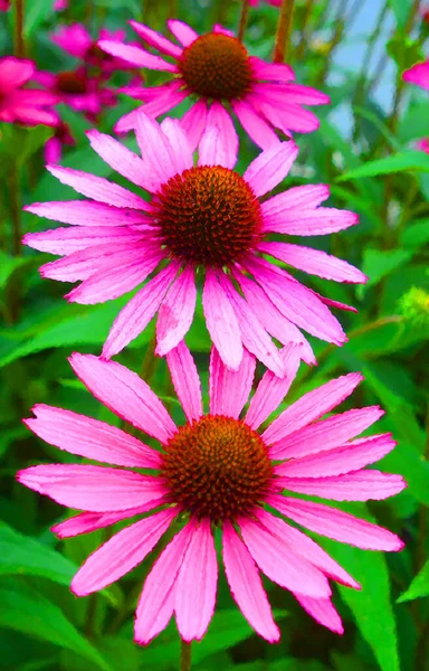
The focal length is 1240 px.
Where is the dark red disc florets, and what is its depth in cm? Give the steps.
Pixel: (217, 468)
Edge pixels: (163, 454), (269, 483)
Apparent span = √((269 - 163)² + (483 - 454)²) = 110 px
Physical span ≈ 3.2 cm
Distance = focal length × physical span / apparent span = 1240 × 3.2 / 110 = 36.1 cm
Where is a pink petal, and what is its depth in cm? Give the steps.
Pixel: (93, 487)
Edge pixels: (17, 478), (164, 494)
Apparent span = √((164 - 17)² + (494 - 478)²) = 148 px
Physical span ≈ 4.0 cm
Distance = focal length × physical span / apparent span = 1240 × 4.0 / 148 = 33.5 cm
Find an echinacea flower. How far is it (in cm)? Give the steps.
Pixel: (216, 488)
Edge pixels: (21, 471), (397, 491)
Apparent span = √((397 - 21)² + (491 - 471)²) = 377 px
Physical span ≈ 10.6 cm
Distance = focal length × physical span / apparent span = 1240 × 10.6 / 377 = 34.9 cm
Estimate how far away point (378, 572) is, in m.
0.406
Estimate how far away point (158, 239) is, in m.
0.403
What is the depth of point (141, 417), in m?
0.360
